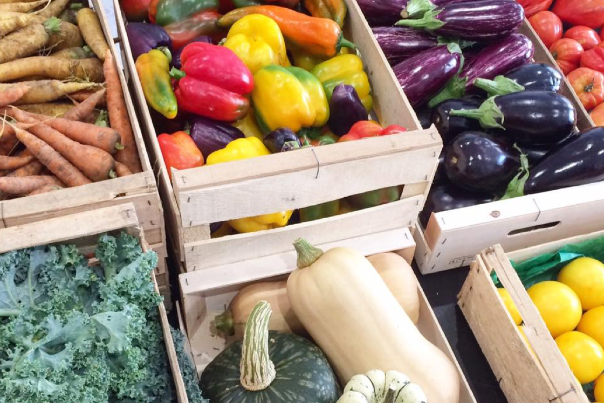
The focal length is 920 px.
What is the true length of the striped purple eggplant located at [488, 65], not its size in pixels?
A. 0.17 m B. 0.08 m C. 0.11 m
A
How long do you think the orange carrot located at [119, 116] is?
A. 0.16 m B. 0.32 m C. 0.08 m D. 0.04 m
A
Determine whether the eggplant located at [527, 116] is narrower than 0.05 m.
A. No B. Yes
A
